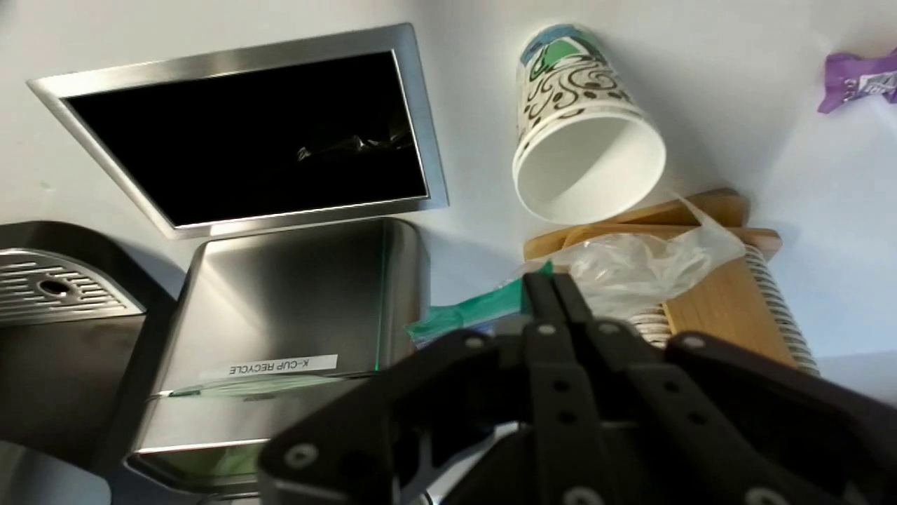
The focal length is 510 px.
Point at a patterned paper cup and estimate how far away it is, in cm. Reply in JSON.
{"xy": [590, 156], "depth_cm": 35.3}
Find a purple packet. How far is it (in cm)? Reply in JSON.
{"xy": [860, 78], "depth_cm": 38.0}
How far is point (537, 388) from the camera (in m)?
0.096
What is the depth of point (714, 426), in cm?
8.7
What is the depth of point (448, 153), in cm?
45.0
